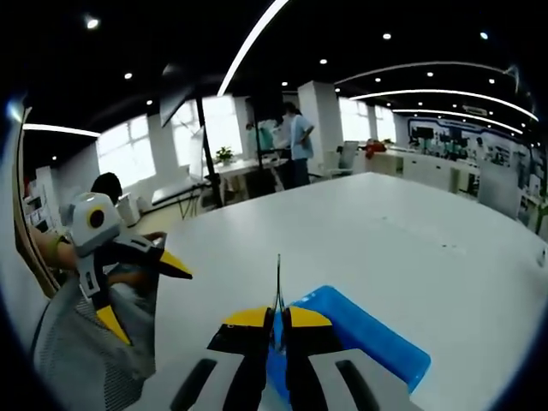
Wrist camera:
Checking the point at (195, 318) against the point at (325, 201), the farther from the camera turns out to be the point at (325, 201).
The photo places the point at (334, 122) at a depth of 344 centimetres.
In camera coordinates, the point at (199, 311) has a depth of 25 centimetres.
